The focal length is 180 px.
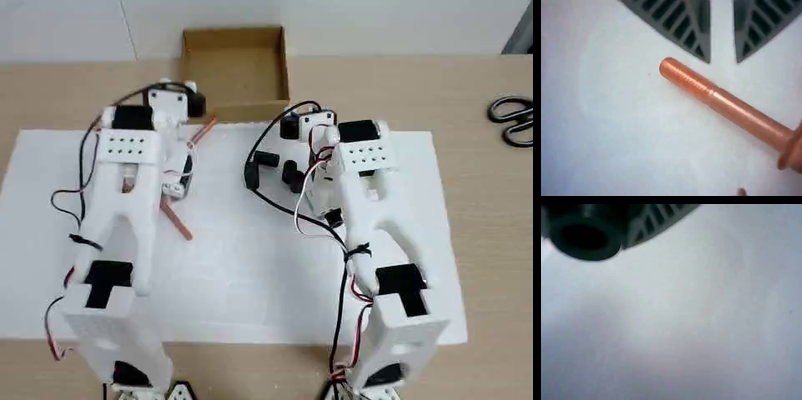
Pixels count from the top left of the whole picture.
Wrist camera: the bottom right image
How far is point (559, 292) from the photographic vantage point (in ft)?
0.586

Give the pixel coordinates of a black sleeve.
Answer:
(581, 238)

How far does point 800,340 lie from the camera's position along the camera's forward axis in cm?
19.2

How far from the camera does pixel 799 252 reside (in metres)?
0.155

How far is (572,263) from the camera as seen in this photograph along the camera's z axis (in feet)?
0.542
